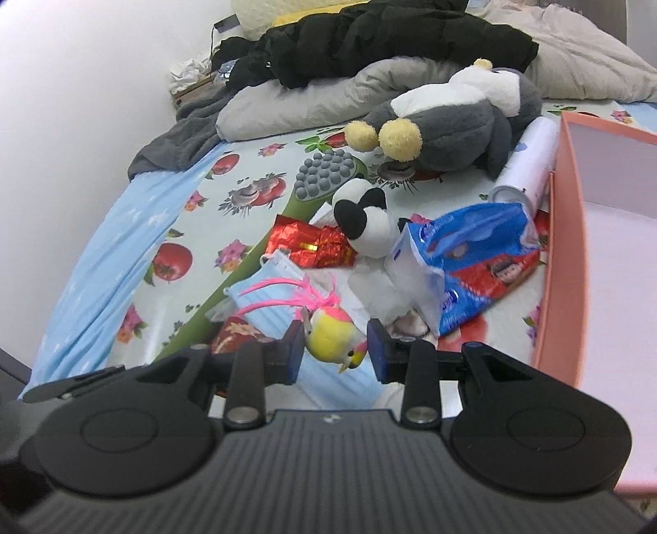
range delta the point at (570, 116) minus the point at (401, 508)	8in
range delta the point at (214, 165) minus the point at (348, 127)	7in
range delta the point at (282, 124) minus the point at (329, 235)	10in
the point at (570, 116) ↔ the point at (282, 124) distance	21in
